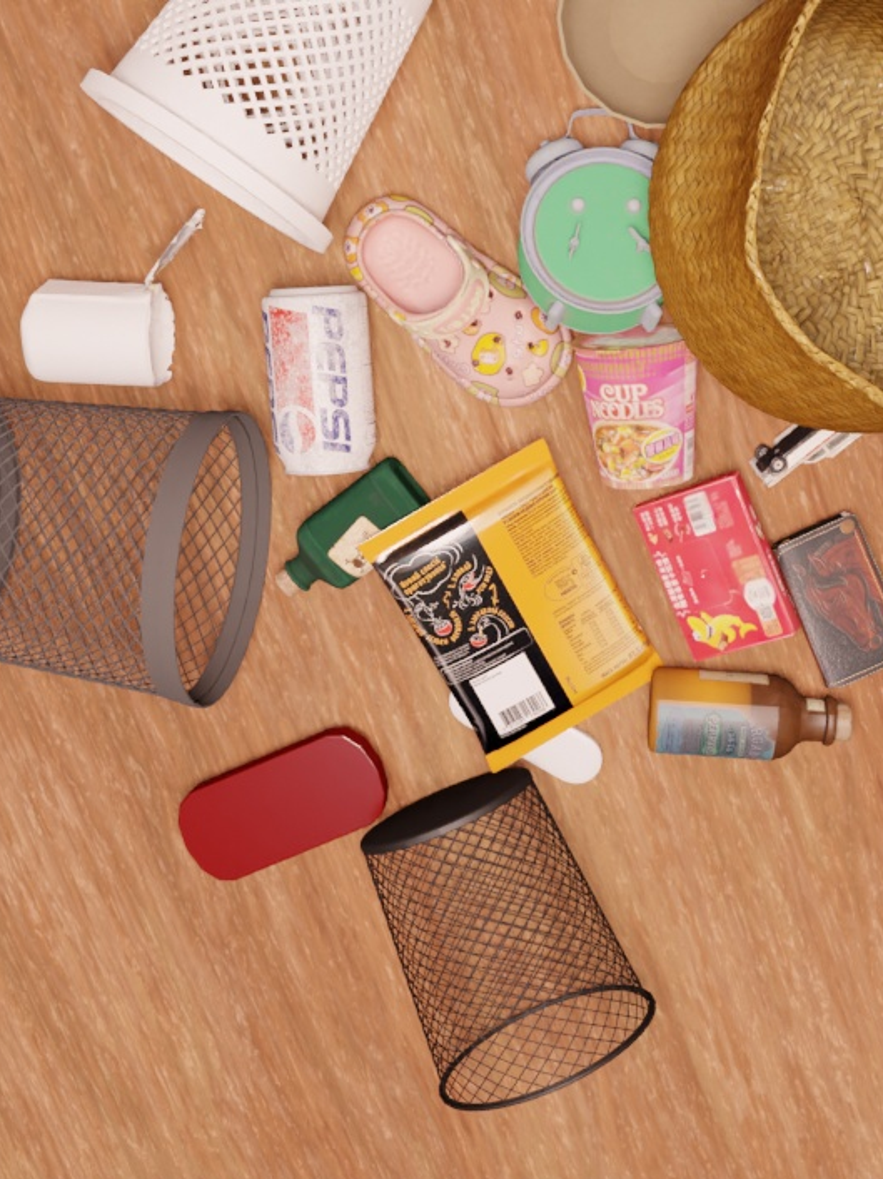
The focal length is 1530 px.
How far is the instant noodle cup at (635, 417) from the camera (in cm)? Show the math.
Opposite edges: (636, 330), (636, 490)
True span ≈ 11.9 cm
Apparent span = 490 - 330 = 160 px
Depth = focal length × true span / apparent span = 1530 × 11.9 / 160 = 113.8 cm
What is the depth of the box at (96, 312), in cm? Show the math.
Opposite edges: (30, 374), (203, 209)
True span ≈ 17.9 cm
Apparent span = √((203 - 30)² + (374 - 209)²) = 239 px
Depth = focal length × true span / apparent span = 1530 × 17.9 / 239 = 114.6 cm
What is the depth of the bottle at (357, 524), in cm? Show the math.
Opposite edges: (282, 590), (416, 480)
True span ≈ 13.4 cm
Apparent span = √((416 - 282)² + (590 - 480)²) = 173 px
Depth = focal length × true span / apparent span = 1530 × 13.4 / 173 = 118.5 cm
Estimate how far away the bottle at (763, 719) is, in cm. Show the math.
Opposite edges: (649, 710), (852, 720)
True span ≈ 15.9 cm
Apparent span = √((852 - 649)² + (720 - 710)²) = 203 px
Depth = focal length × true span / apparent span = 1530 × 15.9 / 203 = 119.8 cm
